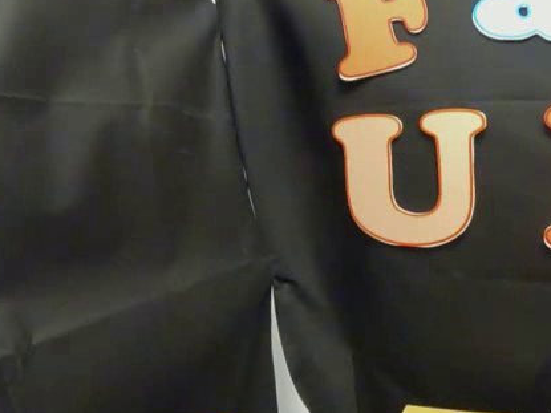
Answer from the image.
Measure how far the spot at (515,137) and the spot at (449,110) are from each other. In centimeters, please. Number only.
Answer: 14.2
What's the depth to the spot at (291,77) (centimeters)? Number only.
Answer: 100.7
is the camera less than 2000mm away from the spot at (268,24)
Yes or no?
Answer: yes
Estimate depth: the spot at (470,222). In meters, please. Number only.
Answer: 0.758
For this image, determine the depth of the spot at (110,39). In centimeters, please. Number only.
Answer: 72.0
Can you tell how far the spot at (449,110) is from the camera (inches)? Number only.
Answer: 29.7
